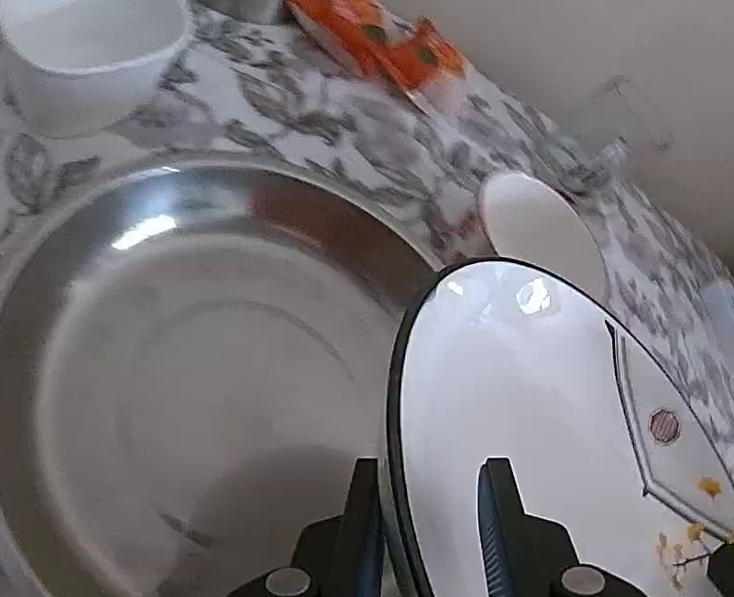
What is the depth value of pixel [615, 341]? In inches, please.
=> I'd say 7.9 inches.
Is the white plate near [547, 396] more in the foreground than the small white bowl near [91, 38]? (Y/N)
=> Y
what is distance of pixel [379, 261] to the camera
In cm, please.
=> It's roughly 28.2 centimetres from the lens.
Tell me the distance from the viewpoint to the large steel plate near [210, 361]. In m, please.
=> The large steel plate near [210, 361] sits about 0.235 metres away.
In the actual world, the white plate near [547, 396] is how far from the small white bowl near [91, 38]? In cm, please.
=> Best guess: 34.4 centimetres.
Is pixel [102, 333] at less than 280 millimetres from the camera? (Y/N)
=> Y
